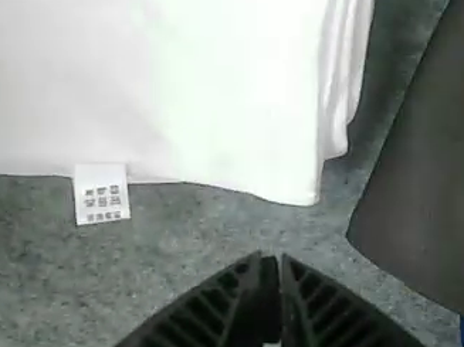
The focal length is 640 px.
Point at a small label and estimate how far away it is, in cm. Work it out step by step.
Location: (100, 184)
Opposite edges: (73, 195), (127, 191)
Size in pixels = sqrt((127 - 73)**2 + (195 - 191)**2) = 54 px
Physical size ~ 1.7 cm
Depth = focal length * physical size / size in pixels = 640 * 1.7 / 54 = 20.1 cm
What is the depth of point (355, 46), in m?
0.17
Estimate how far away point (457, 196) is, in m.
0.17
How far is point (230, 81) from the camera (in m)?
0.17
